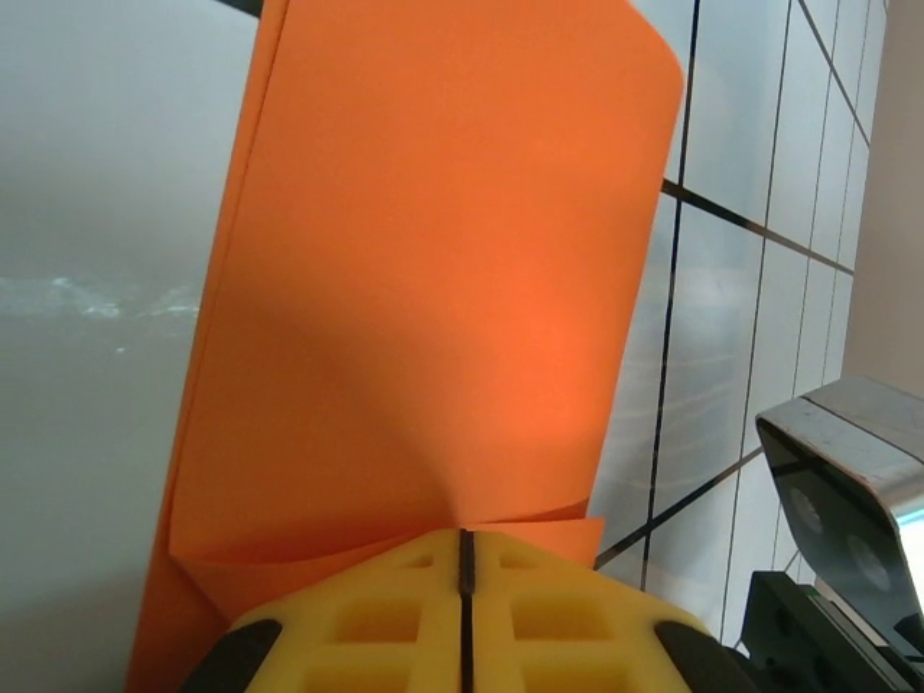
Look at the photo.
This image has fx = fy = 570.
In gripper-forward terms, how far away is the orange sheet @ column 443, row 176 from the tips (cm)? Around 2.3 cm to go.
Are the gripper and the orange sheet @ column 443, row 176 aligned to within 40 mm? No
